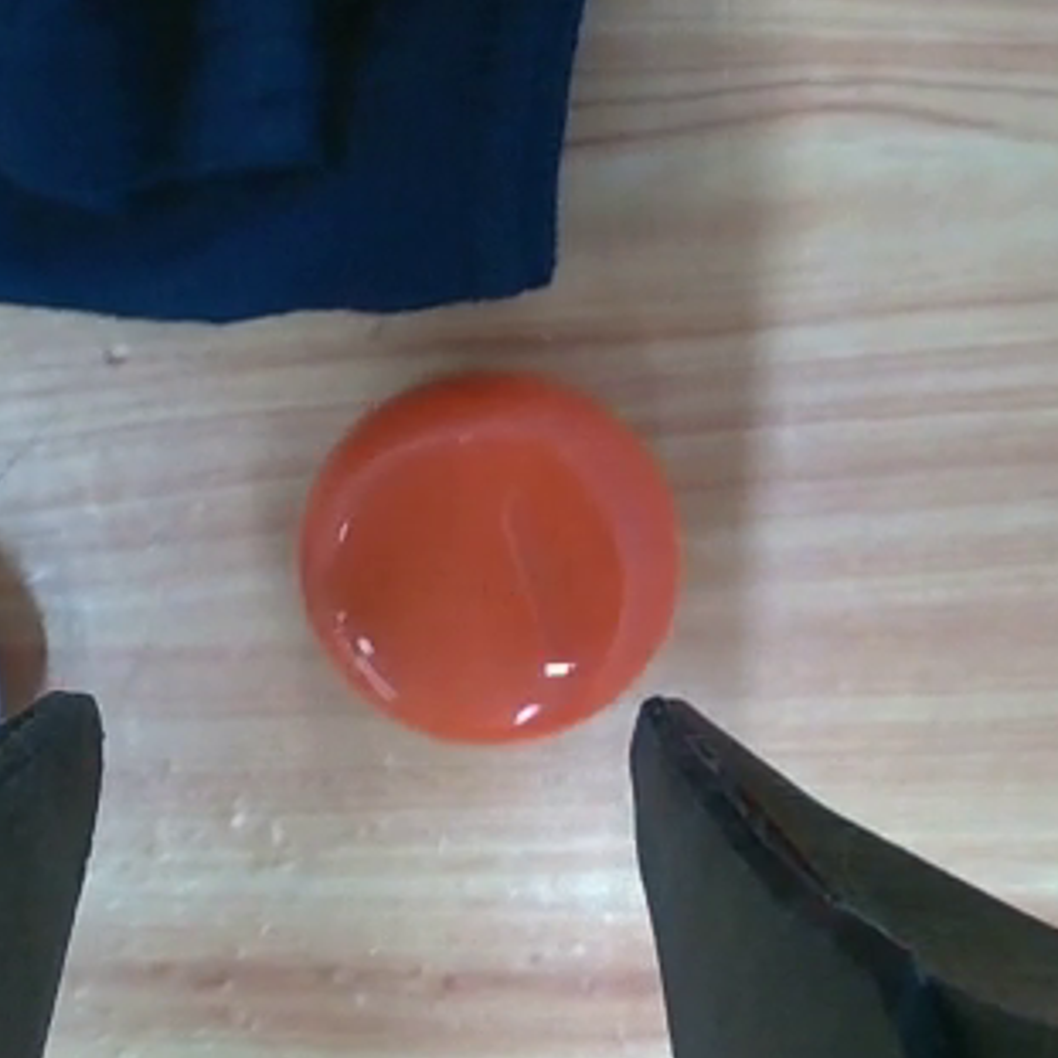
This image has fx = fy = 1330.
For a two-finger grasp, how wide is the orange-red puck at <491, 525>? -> About 4.8 centimetres.
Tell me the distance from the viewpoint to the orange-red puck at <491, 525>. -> 16.5 centimetres from the camera.
